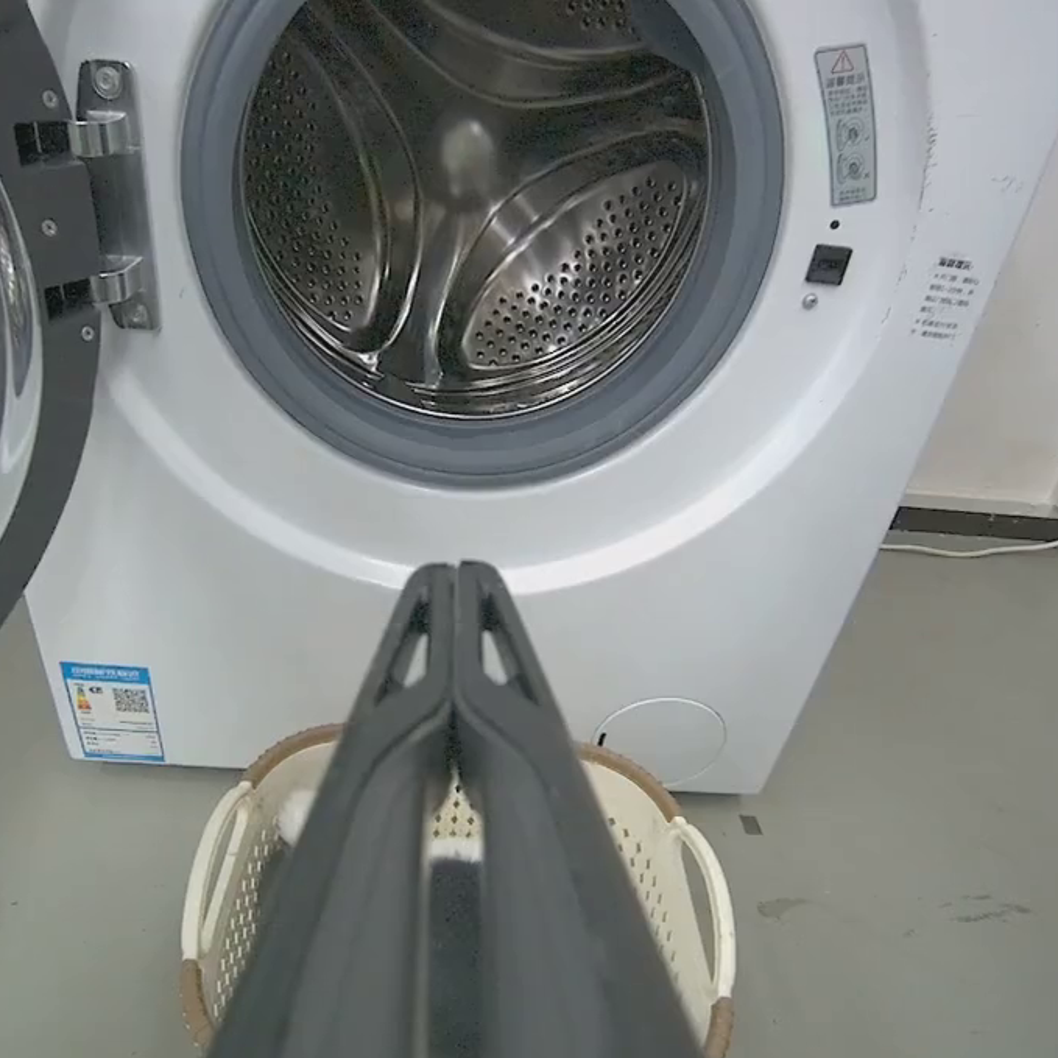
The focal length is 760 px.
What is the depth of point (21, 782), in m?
0.65
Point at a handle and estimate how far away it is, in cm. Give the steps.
Pixel: (208, 867)
Edge pixels: (187, 959), (233, 787)
Apparent size = sqrt((233 - 187)**2 + (959 - 787)**2) = 178 px
Actual size ~ 9.8 cm
Distance from the camera = focal length * actual size / apparent size = 760 * 9.8 / 178 = 41.8 cm
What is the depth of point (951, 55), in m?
0.37
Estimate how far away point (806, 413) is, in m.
0.48
